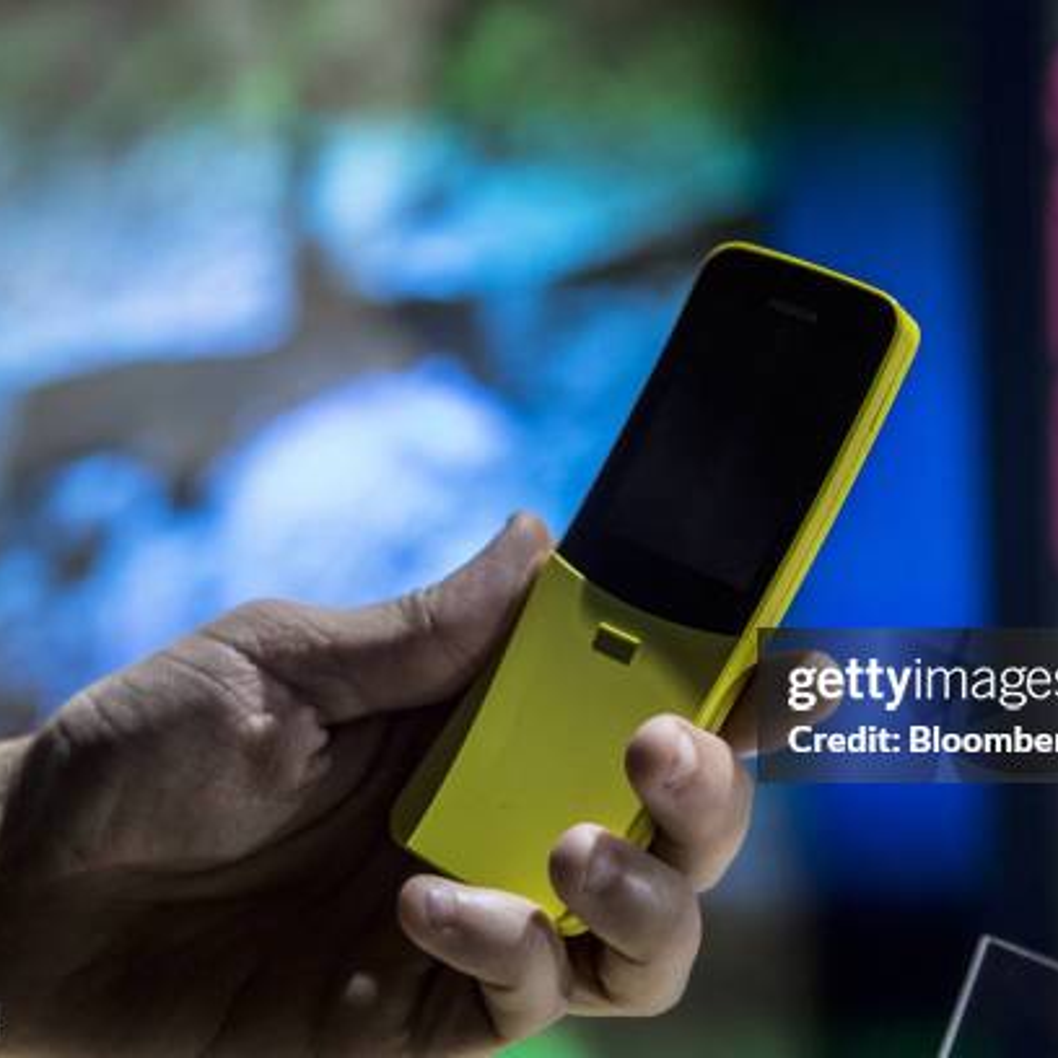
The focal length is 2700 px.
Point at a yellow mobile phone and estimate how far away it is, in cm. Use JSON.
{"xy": [667, 566], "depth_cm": 49.3}
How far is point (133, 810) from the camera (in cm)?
52.9
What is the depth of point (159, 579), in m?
0.666
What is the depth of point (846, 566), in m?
0.606
